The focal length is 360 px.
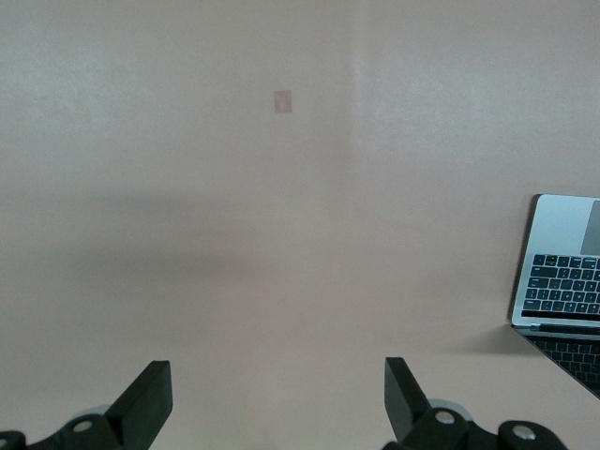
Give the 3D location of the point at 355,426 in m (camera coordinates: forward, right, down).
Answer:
(0.613, 0.090, 0.335)

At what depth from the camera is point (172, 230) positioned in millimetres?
528

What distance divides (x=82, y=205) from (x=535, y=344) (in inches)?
27.06

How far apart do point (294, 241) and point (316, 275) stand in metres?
0.062

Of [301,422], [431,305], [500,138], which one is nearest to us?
[500,138]

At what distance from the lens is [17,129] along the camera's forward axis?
0.493 metres

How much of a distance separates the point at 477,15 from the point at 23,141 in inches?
24.90

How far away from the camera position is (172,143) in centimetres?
50.0

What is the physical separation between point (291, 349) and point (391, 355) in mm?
162

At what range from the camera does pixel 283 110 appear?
492 mm

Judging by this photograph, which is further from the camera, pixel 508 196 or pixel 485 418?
pixel 485 418

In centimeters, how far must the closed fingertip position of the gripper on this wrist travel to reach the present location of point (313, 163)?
37.8

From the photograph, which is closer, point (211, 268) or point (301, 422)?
point (211, 268)

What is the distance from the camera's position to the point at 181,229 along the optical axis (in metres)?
0.528

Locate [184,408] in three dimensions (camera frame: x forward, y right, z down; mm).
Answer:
(597, -196, 297)

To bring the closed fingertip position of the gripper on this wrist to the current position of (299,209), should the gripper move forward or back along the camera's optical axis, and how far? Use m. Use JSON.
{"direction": "forward", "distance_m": 0.360}

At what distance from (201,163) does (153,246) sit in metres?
0.142

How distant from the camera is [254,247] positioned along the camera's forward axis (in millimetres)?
536

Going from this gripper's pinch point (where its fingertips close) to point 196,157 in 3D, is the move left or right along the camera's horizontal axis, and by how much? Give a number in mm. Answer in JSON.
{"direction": "left", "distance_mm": 138}

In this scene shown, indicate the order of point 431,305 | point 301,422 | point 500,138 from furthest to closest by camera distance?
point 301,422 > point 431,305 > point 500,138

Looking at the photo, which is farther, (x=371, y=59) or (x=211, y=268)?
(x=211, y=268)

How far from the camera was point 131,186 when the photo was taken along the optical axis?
0.513 meters

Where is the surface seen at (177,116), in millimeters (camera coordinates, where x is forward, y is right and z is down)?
(492, -170, -153)

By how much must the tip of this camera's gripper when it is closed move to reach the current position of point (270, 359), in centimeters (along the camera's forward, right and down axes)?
(41.5, -4.1, 14.6)

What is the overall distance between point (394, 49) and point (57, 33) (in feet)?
1.437

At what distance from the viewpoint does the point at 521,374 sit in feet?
1.949

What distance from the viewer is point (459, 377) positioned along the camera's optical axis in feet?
1.950
